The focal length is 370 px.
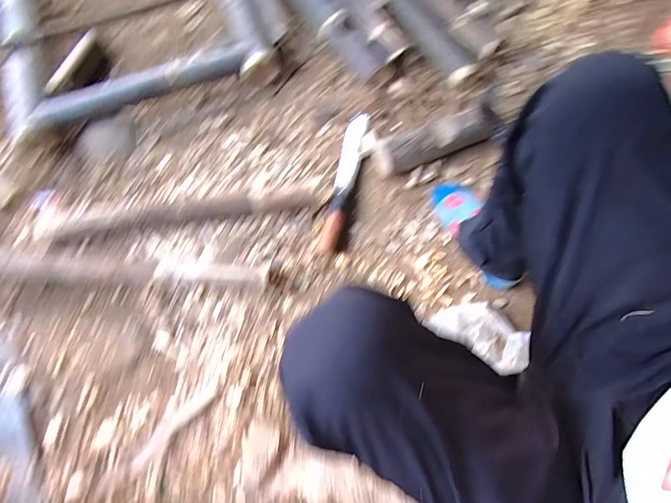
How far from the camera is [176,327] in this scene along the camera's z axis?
2.273ft

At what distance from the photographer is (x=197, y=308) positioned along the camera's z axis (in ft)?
2.299

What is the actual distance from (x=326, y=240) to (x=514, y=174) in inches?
14.96

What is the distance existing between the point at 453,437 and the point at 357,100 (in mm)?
768

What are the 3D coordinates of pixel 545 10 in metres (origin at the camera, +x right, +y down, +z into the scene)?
(0.543, -0.622, 0.951)

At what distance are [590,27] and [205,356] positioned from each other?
1.193 meters

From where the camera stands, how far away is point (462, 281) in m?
0.705

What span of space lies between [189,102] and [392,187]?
519 mm

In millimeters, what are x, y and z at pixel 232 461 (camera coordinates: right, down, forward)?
(-168, 343, 601)

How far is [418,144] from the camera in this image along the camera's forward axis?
2.529 ft

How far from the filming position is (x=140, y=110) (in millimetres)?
876

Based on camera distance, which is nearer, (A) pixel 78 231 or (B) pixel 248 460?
(B) pixel 248 460

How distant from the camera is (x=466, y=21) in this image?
908mm

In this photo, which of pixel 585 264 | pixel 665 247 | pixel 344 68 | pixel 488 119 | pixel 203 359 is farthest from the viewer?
pixel 344 68

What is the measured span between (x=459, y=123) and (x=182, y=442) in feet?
2.613

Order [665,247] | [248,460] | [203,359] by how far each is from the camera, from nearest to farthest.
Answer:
[665,247] < [248,460] < [203,359]

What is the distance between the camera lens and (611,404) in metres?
0.325

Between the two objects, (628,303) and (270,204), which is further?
(270,204)

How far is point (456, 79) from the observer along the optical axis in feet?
2.735

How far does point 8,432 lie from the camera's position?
611mm

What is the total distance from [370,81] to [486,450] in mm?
776

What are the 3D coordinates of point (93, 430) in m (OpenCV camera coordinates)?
(-0.415, 0.308, 0.633)

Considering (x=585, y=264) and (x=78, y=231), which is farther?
(x=78, y=231)
